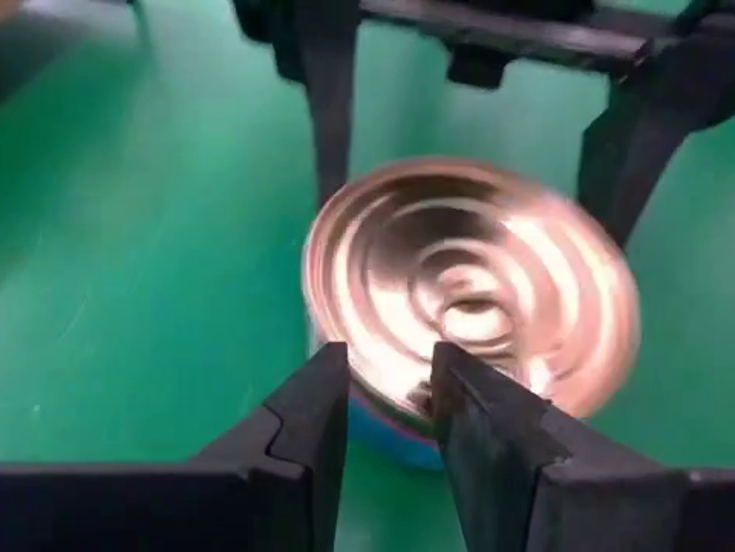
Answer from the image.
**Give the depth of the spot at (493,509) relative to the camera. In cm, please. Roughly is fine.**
7

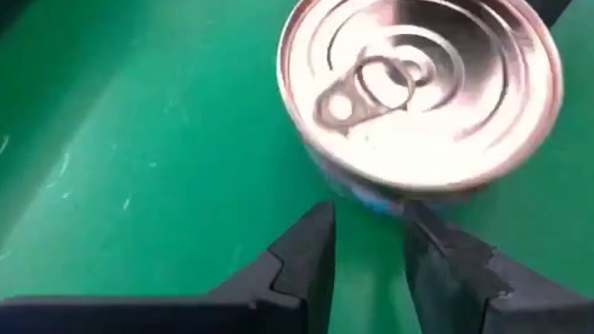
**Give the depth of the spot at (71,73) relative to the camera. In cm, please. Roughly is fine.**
18

